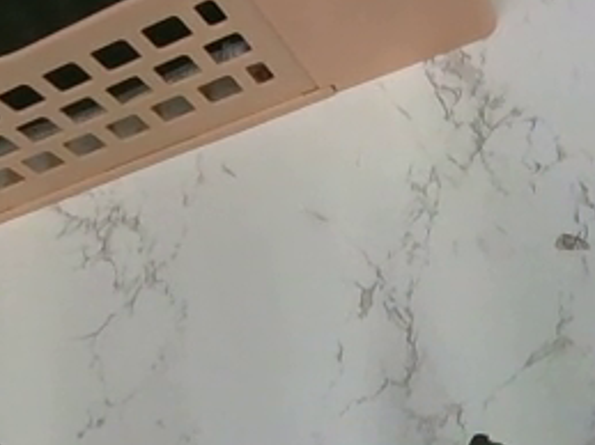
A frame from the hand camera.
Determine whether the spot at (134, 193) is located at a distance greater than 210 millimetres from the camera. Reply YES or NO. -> YES
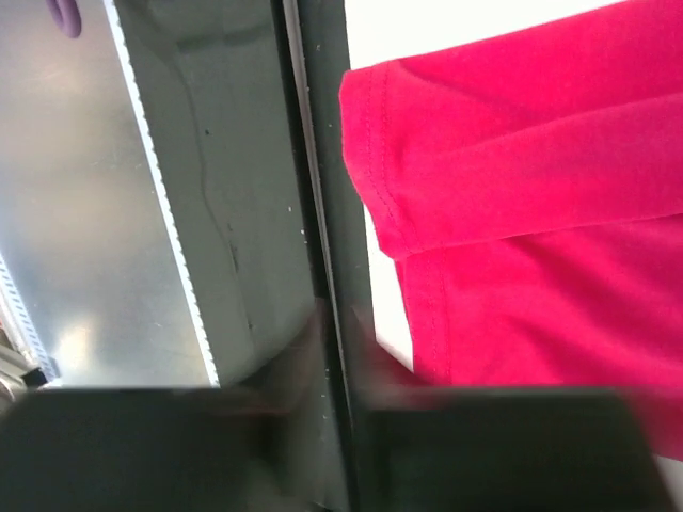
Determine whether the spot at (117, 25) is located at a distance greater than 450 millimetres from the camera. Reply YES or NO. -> NO
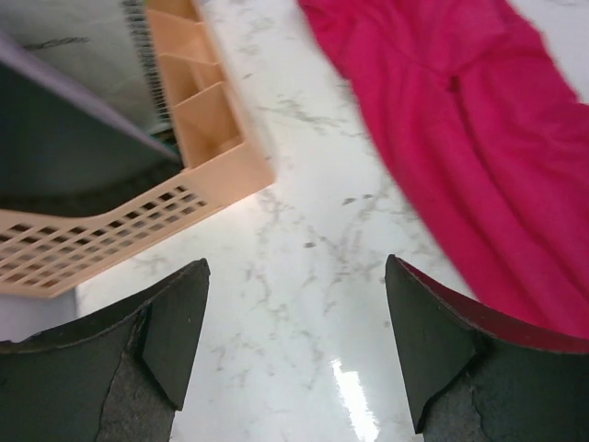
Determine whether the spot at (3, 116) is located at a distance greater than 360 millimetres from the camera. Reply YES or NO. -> NO
